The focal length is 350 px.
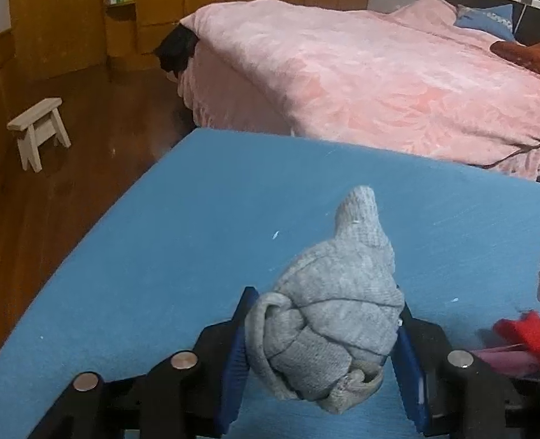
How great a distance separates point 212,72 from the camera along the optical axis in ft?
3.77

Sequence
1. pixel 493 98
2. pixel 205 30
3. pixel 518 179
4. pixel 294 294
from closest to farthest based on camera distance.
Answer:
pixel 294 294 < pixel 518 179 < pixel 493 98 < pixel 205 30

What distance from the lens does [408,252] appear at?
0.31 metres

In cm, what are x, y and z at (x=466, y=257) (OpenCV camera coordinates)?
(19.3, 3.9, 29.9)

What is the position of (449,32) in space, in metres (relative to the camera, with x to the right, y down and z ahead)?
(1.007, -1.090, 1.577)

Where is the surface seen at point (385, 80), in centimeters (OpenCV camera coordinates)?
(22.4, -27.8, 61.7)

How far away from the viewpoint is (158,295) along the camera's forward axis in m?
0.27

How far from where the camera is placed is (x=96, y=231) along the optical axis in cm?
33.3

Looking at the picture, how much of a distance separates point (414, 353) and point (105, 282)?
0.28m

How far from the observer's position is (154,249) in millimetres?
315

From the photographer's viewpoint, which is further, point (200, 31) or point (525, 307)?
point (200, 31)

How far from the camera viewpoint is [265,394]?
20.9 centimetres

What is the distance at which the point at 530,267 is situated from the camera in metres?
0.28

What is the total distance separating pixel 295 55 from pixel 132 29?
2.58 m

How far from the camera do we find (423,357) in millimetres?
75

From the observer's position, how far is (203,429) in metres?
0.07

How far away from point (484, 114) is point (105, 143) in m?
1.64

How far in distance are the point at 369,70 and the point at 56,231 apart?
1.13 metres

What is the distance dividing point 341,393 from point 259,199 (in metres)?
0.30

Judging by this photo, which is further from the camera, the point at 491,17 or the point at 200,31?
the point at 491,17

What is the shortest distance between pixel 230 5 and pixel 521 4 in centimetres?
190.4

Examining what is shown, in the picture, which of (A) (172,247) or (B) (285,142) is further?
(B) (285,142)

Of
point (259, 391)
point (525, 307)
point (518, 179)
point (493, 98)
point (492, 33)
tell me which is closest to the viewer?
point (259, 391)
